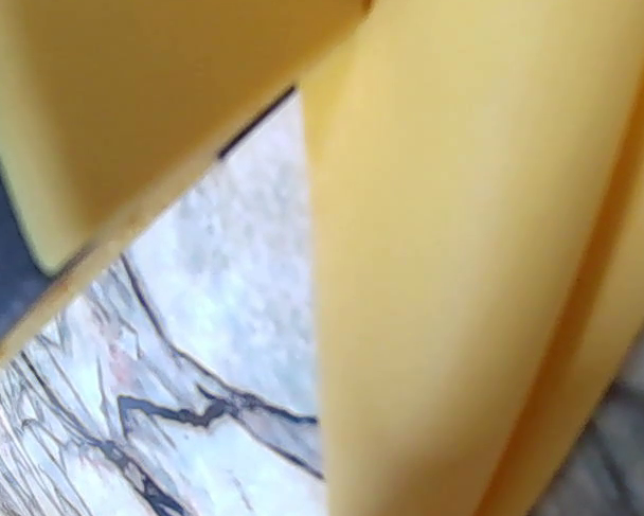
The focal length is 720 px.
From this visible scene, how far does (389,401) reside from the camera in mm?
79

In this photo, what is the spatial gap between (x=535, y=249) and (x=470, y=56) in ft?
0.06

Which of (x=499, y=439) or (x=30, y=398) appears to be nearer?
(x=499, y=439)

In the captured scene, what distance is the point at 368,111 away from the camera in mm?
70

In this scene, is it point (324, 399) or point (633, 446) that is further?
point (324, 399)

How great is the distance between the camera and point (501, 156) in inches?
2.36

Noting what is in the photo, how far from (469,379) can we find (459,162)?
0.072 feet

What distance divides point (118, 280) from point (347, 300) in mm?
70

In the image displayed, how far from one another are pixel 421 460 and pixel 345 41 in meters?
0.05

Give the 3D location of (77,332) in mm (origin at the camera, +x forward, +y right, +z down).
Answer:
(163, -58, 18)

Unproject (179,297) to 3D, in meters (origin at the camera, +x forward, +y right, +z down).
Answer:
(0.118, -0.024, 0.007)

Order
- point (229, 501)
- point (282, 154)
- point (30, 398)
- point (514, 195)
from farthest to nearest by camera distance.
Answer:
1. point (30, 398)
2. point (229, 501)
3. point (282, 154)
4. point (514, 195)

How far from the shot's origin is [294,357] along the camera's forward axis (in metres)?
0.10

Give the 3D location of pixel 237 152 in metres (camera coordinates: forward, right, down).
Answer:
(0.094, -0.011, -0.014)

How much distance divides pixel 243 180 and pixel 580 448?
0.06 m

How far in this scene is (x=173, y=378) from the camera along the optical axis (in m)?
0.13

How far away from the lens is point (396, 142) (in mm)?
68

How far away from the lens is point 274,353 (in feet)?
0.33

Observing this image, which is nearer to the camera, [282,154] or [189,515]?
[282,154]

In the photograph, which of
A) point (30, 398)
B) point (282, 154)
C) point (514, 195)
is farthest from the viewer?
point (30, 398)

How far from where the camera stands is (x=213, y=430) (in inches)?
4.88

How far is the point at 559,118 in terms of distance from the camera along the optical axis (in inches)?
2.16
